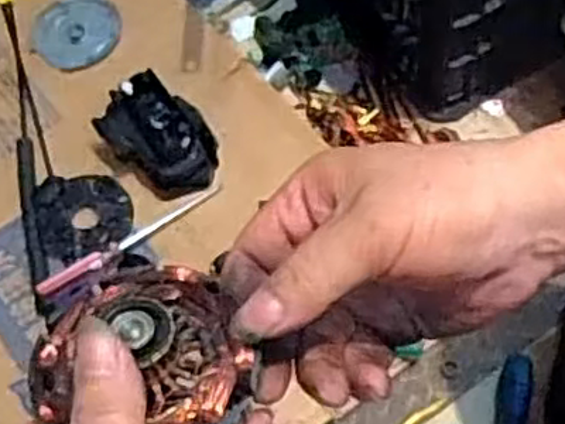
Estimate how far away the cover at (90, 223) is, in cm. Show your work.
Opposite edges: (35, 221), (134, 221)
Physical span parallel to the image plane ≈ 9.7 cm
Span in the image = 134 - 35 = 99 px
Focal length ≈ 880 px
Depth = focal length · physical span / span in the image = 880 · 9.7 / 99 = 86.2 cm
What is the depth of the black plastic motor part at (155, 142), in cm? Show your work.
Opposite edges: (109, 94), (213, 183)
Physical span parallel to the image plane ≈ 13.6 cm
Span in the image = √((213 - 109)² + (183 - 94)²) = 137 px
Depth = focal length · physical span / span in the image = 880 · 13.6 / 137 = 87.4 cm
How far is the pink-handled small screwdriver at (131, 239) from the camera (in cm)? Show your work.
Opposite edges: (36, 294), (219, 189)
Physical span parallel to the image plane ≈ 20.2 cm
Span in the image = √((219 - 36)² + (294 - 189)²) = 211 px
Depth = focal length · physical span / span in the image = 880 · 20.2 / 211 = 84.2 cm
